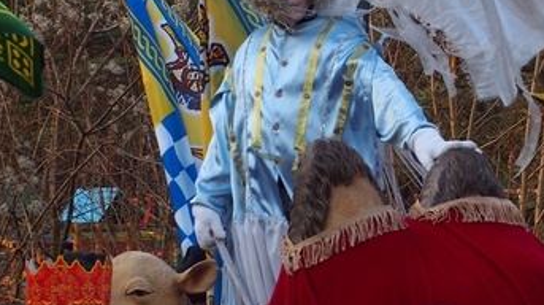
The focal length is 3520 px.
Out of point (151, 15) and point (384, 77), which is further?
point (151, 15)

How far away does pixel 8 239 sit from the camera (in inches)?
741

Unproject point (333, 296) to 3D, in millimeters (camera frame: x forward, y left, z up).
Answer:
(10253, -180, -418)

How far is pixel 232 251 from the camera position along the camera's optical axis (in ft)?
40.7

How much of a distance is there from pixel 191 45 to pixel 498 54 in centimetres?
264

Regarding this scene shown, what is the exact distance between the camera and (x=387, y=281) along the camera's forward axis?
33.8 ft

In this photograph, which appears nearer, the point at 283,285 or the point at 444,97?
the point at 283,285

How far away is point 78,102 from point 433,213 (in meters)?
10.1

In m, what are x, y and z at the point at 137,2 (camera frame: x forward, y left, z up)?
(14.97, 0.57, 0.64)

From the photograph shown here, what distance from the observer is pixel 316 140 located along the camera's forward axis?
1075 cm

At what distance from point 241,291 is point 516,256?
1.51 metres

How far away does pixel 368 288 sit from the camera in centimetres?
1027

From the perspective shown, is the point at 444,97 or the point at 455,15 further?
the point at 444,97

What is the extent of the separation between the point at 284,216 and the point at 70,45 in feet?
25.1

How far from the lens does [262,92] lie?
12.4 m

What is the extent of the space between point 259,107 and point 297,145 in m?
0.29

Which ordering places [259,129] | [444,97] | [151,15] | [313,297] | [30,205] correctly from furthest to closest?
[444,97] > [30,205] > [151,15] > [259,129] > [313,297]

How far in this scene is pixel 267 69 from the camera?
40.7 feet

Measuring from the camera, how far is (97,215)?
20.8 meters

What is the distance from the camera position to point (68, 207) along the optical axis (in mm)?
19027

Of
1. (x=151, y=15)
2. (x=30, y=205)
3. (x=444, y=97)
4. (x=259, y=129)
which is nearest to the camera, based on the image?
(x=259, y=129)

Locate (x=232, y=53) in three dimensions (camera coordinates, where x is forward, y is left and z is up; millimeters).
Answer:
(13808, 155, 388)

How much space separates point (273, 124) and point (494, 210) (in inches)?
49.4
